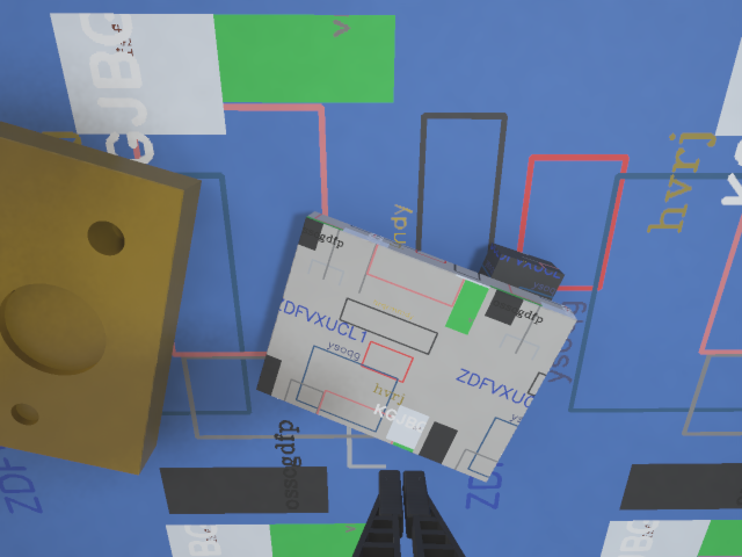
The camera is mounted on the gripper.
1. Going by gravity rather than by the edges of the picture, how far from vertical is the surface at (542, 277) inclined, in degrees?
roughly 90 degrees
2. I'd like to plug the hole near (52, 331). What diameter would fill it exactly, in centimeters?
roughly 4.8cm
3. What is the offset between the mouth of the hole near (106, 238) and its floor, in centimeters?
roughly 2.0cm
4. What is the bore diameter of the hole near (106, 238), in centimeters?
roughly 1.5cm
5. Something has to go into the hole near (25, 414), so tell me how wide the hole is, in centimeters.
roughly 1.3cm
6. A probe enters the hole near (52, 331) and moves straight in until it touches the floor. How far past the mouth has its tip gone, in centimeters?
roughly 0.4cm
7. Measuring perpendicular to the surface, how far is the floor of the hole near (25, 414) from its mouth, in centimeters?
roughly 0.4cm
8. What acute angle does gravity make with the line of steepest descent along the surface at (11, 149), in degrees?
roughly 90 degrees
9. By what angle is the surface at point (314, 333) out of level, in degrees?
roughly 11 degrees
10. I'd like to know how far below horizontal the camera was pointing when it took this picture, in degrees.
roughly 68 degrees
